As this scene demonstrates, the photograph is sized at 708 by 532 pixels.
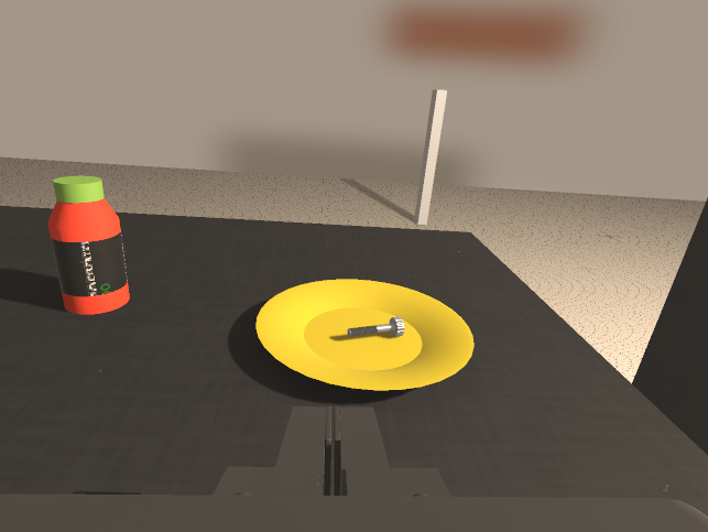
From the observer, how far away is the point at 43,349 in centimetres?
26.8

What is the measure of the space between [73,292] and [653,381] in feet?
2.63

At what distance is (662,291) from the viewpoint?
2.36 metres

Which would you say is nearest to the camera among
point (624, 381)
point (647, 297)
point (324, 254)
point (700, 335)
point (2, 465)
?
point (2, 465)

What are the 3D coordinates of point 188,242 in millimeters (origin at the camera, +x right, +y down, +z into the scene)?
(-186, -26, 474)

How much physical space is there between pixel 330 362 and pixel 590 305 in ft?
7.12

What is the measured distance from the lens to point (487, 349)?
1.038 ft

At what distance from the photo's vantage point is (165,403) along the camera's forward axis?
233 mm

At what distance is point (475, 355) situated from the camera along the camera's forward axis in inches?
12.13

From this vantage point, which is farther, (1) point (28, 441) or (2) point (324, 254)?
(2) point (324, 254)

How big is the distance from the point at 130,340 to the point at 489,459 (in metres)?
0.24

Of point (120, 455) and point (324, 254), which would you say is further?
point (324, 254)

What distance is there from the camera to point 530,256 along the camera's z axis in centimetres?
274.0

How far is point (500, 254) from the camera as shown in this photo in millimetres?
2713

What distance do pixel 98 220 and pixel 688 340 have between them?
0.76 metres

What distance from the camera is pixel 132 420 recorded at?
0.719 feet

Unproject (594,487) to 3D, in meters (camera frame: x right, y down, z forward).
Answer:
(0.115, 0.106, 0.207)
